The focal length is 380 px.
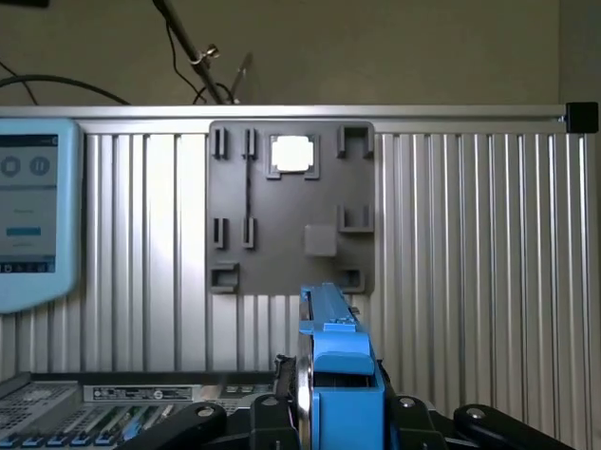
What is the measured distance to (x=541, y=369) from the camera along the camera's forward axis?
1.549 feet

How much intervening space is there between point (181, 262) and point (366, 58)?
45.04 inches

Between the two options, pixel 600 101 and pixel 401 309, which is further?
pixel 600 101

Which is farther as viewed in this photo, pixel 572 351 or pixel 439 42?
pixel 439 42

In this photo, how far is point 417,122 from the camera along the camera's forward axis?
0.48 m

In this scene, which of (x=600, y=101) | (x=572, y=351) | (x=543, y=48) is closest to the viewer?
(x=572, y=351)

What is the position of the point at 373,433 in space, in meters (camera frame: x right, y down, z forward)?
(0.021, 0.061, 0.107)

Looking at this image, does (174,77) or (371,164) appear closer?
(371,164)

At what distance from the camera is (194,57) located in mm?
635

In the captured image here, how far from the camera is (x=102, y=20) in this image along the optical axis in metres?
1.33

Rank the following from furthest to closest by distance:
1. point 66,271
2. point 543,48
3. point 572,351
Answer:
point 543,48 > point 572,351 > point 66,271

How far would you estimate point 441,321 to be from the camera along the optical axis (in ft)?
1.54

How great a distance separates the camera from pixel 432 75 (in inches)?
52.67

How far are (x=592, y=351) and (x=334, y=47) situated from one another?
1.19m

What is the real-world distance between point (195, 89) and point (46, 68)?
54.0cm

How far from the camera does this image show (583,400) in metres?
0.47

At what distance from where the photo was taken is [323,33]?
133.1 cm

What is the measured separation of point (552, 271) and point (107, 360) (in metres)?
0.57

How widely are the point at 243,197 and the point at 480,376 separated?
37.6 centimetres

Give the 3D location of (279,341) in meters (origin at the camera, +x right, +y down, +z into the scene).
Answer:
(-0.026, 0.146, 0.465)

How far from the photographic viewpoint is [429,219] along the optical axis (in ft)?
1.57

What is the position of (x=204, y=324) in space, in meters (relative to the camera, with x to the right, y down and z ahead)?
(-0.119, 0.124, 0.462)

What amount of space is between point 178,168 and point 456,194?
0.35 meters
